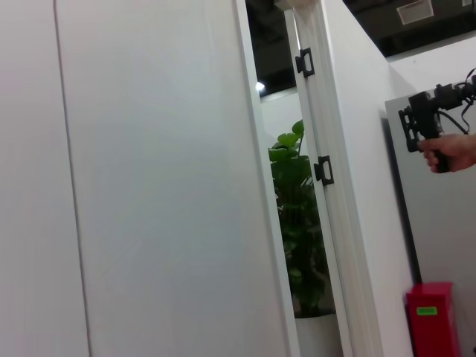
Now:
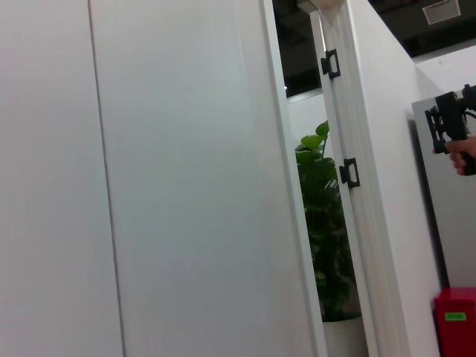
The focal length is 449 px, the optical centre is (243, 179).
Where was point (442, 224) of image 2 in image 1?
[414, 221]
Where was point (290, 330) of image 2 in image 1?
[262, 326]
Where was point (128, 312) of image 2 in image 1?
[94, 309]
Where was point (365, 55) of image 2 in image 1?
[339, 54]
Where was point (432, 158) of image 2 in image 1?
[405, 156]
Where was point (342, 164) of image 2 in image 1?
[316, 162]
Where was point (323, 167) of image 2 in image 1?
[299, 165]
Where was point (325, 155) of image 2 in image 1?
[301, 153]
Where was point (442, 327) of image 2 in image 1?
[414, 321]
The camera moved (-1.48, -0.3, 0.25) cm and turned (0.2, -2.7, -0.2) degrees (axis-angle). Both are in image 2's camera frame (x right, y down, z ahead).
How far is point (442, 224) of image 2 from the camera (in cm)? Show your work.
Match in image 1: (414, 221)
Lens distortion: small
Corrected for the turn = (414, 221) rotated by (-0.2, 2.7, 0.2) degrees = (439, 224)
Shift in x = 439 - 442 = -3 px, too small to triangulate
Depth by eye: about 266.1 cm
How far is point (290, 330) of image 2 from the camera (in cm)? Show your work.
Match in image 1: (262, 326)
Lens distortion: small
Corrected for the turn = (262, 326) rotated by (-0.2, 2.7, 0.2) degrees = (283, 328)
Shift in x = 283 - 290 = -7 px, too small to triangulate
Depth by eye: about 98.4 cm
